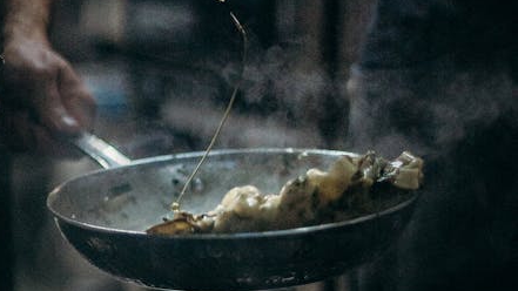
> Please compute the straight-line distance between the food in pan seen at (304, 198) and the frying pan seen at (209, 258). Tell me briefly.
Estimated: 0.4 feet.
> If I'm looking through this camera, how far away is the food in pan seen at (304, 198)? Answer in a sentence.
The food in pan seen at (304, 198) sits about 4.2 feet away.
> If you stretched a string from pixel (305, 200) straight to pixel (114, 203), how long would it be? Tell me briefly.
Best guess: 0.6 feet.
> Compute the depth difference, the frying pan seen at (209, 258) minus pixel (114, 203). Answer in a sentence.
My estimate is -0.6 feet.
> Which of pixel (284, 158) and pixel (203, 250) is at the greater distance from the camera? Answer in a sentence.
Pixel (284, 158) is further.
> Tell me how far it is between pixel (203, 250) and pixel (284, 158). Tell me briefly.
0.8 feet
